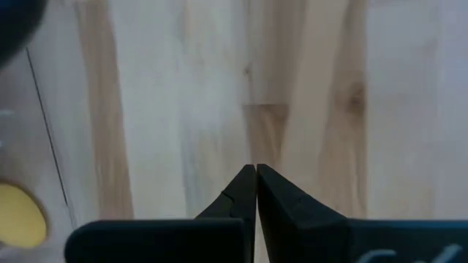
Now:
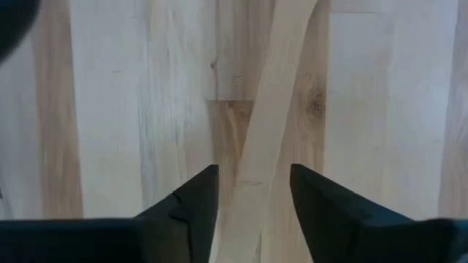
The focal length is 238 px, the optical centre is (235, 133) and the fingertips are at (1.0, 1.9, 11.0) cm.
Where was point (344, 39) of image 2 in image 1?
[383, 32]
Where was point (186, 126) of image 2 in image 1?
[223, 131]
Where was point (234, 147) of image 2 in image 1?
[272, 150]
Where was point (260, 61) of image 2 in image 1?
[294, 63]
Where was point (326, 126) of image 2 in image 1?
[367, 125]
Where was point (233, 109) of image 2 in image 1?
[269, 113]
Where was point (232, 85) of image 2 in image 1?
[267, 89]
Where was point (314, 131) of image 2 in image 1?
[354, 130]
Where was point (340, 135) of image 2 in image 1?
[384, 133]
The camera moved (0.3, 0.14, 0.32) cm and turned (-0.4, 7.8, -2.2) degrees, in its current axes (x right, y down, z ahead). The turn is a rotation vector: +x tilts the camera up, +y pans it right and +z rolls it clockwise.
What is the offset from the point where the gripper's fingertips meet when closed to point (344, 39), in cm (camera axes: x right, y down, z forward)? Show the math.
Match in image 1: (383, 32)
Lens distortion: small
Corrected for the turn = (383, 32) rotated by (0.4, -7.8, 2.2) degrees = (345, 42)
Parallax in y = 42 - 39 = 3 px, too small to triangulate
Depth by eye: about 16.1 cm
Right of the camera: about 7.5 cm
Down from the camera: about -6.5 cm
From the fingertips = (right, down, depth) - fingertips = (7.5, -6.5, 16.1) - (1.0, 1.9, 11.0) = (6.5, -8.4, 5.1) cm
Between the fingers? no
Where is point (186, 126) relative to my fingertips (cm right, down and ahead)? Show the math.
Match in image 1: (223, 131)
Lens distortion: small
Corrected for the turn = (223, 131) rotated by (0.4, -7.8, 2.2) degrees = (190, 128)
Parallax in x = 190 - 186 = 4 px, too small to triangulate
Depth by eye: about 16.7 cm
Right of the camera = (x - centre x) * depth / focal length = (186 - 235) * 16.7 / 238 = -3.4 cm
Down from the camera = (y - centre y) * depth / focal length = (126 - 133) * 16.7 / 238 = -0.5 cm
From the fingertips = (right, down, depth) - fingertips = (-3.4, -0.5, 16.7) - (1.0, 1.9, 11.0) = (-4.4, -2.4, 5.7) cm
Between the fingers? no
